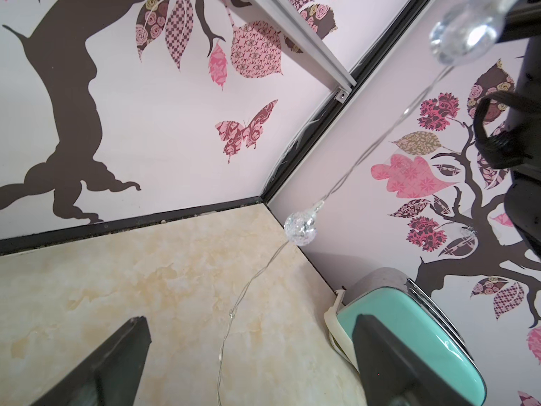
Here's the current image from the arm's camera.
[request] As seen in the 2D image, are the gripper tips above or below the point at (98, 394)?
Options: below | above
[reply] above
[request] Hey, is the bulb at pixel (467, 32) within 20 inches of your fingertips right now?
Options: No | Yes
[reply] Yes
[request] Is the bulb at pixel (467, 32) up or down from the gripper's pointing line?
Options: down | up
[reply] up
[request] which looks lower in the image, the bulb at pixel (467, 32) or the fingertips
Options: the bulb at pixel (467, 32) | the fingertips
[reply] the fingertips
